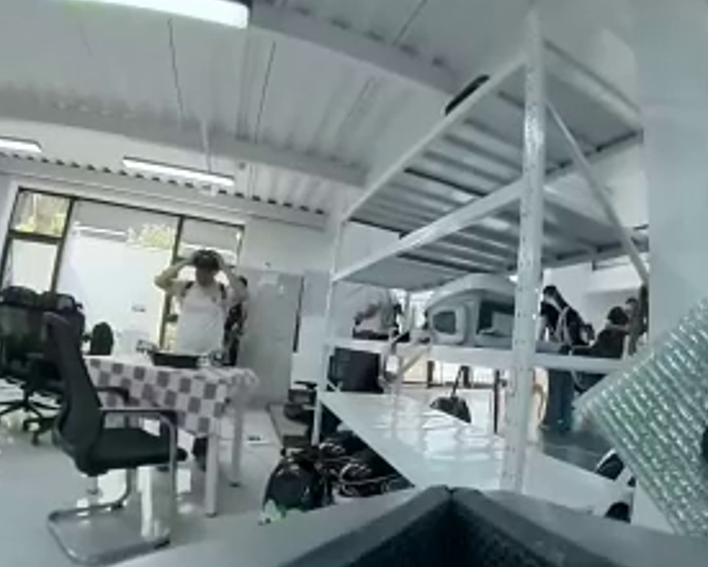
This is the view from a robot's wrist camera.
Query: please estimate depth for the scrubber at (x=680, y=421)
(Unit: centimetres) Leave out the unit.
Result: 13.5
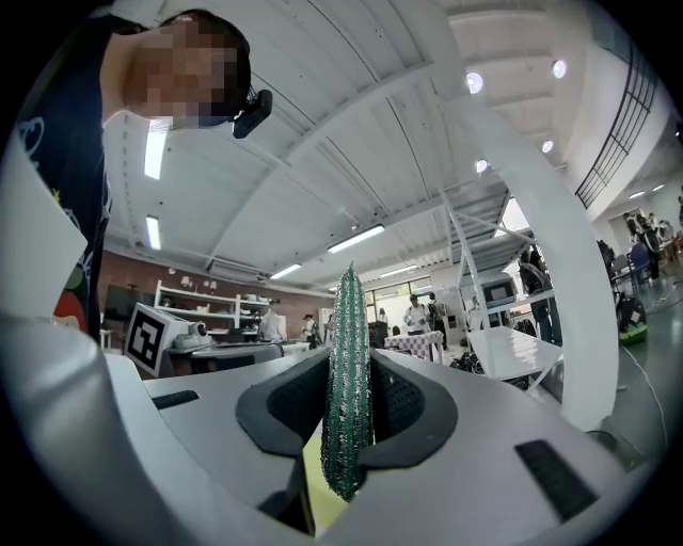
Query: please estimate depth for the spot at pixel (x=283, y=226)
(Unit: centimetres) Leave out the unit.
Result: 293.8
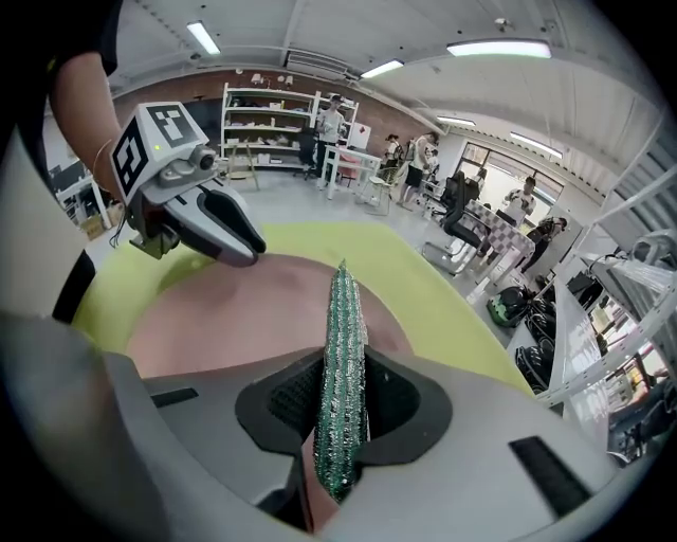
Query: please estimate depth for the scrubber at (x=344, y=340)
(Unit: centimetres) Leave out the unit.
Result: 8.1
